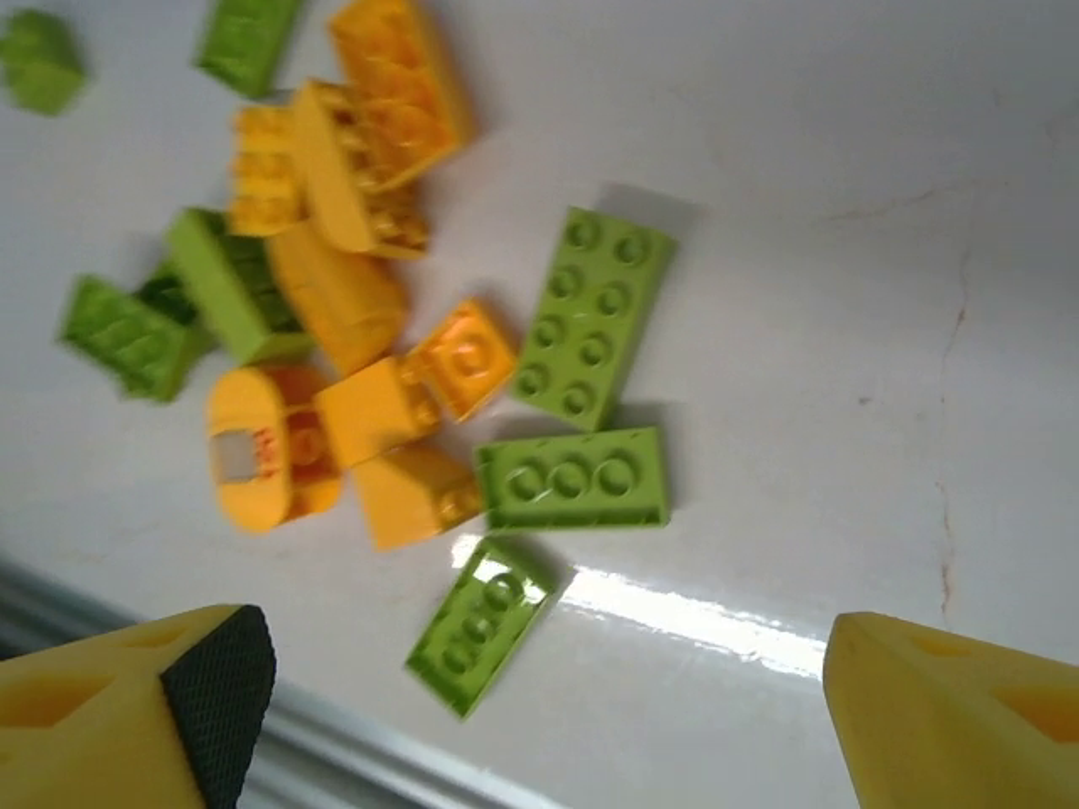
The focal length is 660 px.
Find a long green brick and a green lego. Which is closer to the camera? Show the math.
Long green brick: pixel (503, 589), depth ≈ 23.6 cm
Green lego: pixel (609, 265), depth ≈ 20.0 cm
Compare the depths: 20.0 < 23.6
Closer to the camera: green lego
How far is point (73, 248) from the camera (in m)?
0.325
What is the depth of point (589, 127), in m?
0.216
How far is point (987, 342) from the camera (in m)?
0.178
